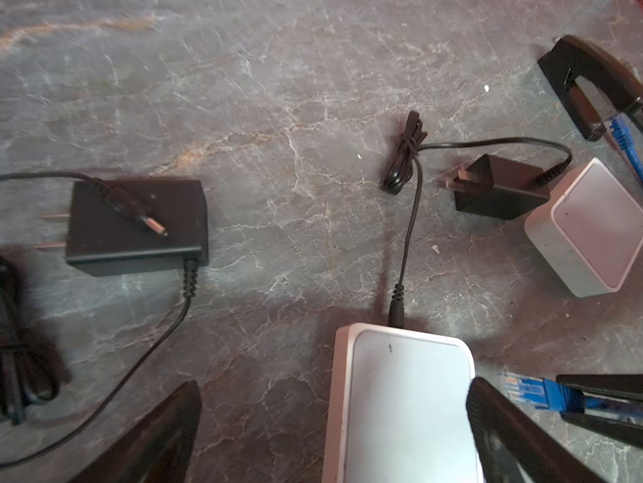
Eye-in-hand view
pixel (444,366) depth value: 13.4 centimetres
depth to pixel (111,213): 11.6 centimetres
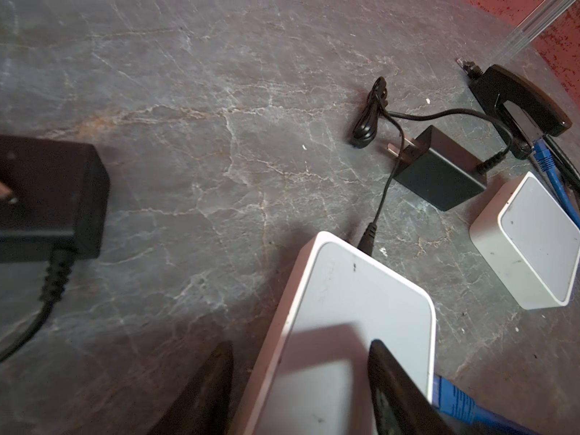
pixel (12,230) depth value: 7.4 centimetres
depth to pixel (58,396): 8.2 centimetres
